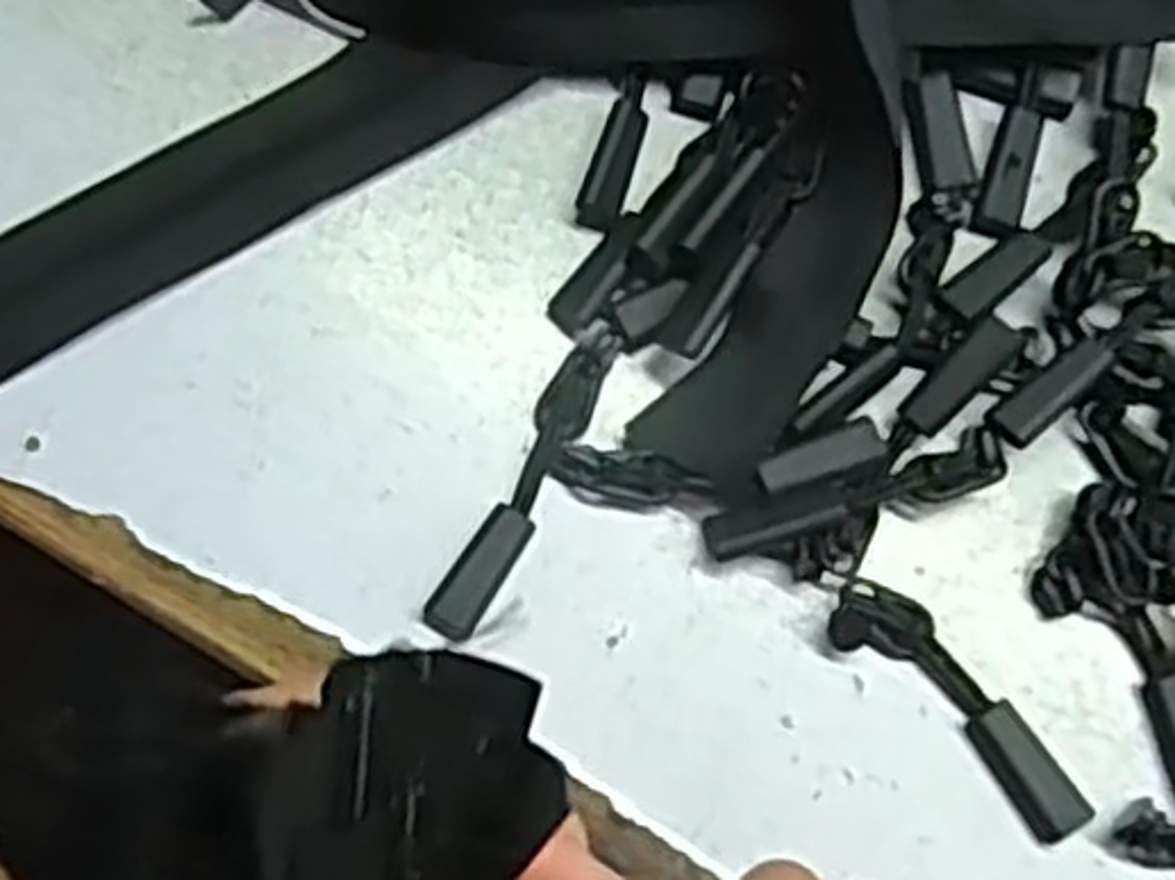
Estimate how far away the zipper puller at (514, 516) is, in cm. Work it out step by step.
Edges: (612, 328), (442, 636)
Real span ≈ 6.3 cm
Span in the image = √((612 − 442)² + (636 − 328)²) = 352 px
Focal length ≈ 1470 px
Depth = focal length × real span ÷ span in the image = 1470 × 6.3 ÷ 352 = 26.3 cm
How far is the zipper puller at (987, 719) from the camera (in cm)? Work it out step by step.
Edges: (840, 585), (1089, 821)
Real span ≈ 5.8 cm
Span in the image = √((1089 − 840)² + (821 − 585)²) = 343 px
Depth = focal length × real span ÷ span in the image = 1470 × 5.8 ÷ 343 = 24.9 cm
